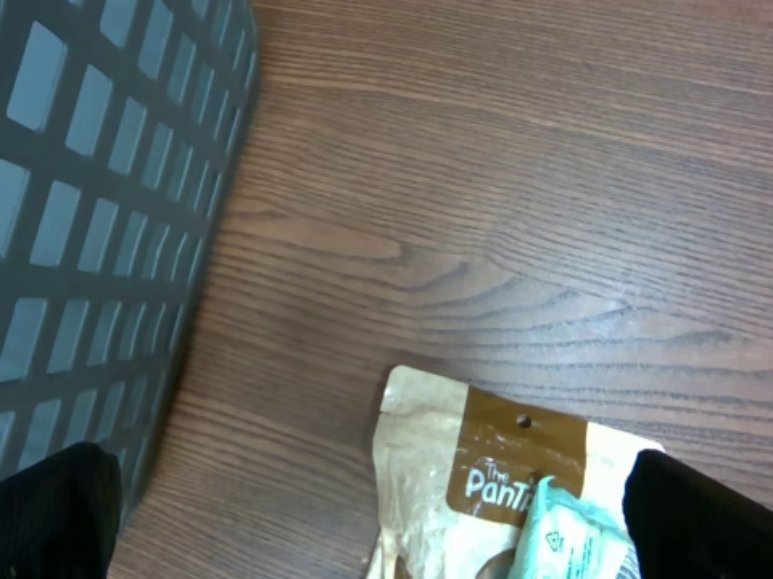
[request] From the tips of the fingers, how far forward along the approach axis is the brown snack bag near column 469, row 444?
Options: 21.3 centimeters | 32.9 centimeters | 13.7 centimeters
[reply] 13.7 centimeters
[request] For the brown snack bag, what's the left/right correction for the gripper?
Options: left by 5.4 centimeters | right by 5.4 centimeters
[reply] right by 5.4 centimeters
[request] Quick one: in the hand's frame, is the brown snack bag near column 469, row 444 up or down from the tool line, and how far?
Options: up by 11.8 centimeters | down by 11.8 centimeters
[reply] down by 11.8 centimeters
